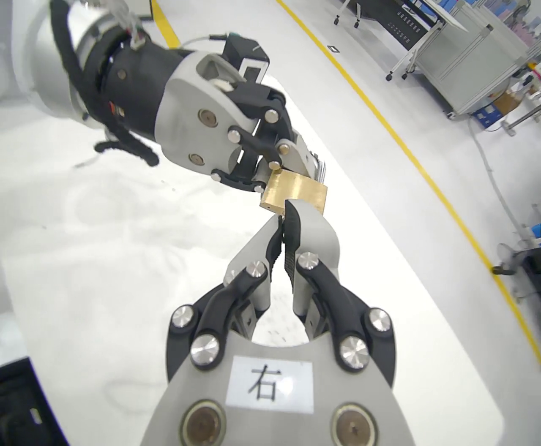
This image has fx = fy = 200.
Of the spot at x=152, y=314 and the brass padlock @ x=296, y=191, the camera is farther from the spot at x=152, y=314.
For the spot at x=453, y=75 versus the spot at x=75, y=200, closer to the camera is the spot at x=75, y=200.
The distance from the camera to the spot at x=477, y=297 is 136.4 centimeters.
